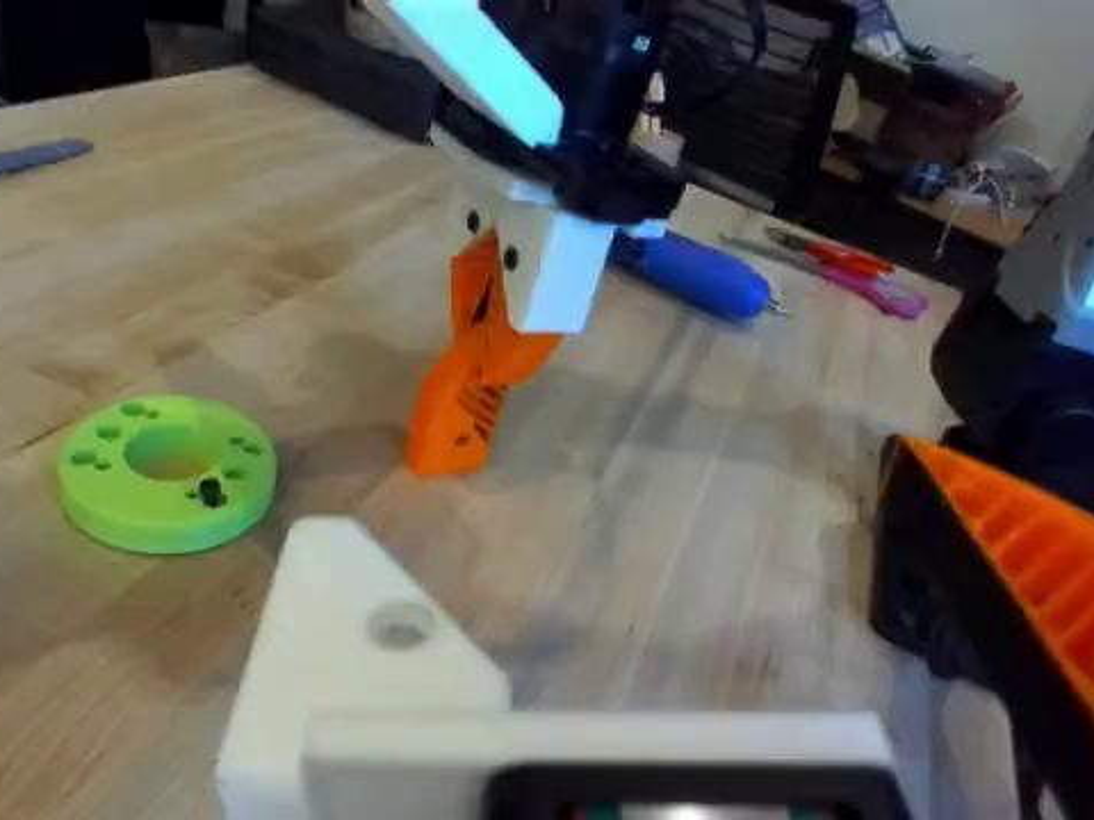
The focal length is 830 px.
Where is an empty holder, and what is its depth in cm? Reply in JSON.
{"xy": [365, 661], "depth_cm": 11.0}
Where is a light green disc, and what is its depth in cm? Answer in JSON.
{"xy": [167, 472], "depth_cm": 37.6}
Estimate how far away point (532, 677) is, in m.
0.339
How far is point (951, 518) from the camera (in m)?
0.145
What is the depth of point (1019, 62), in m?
2.092
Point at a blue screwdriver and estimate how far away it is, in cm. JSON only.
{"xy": [696, 269], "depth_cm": 64.7}
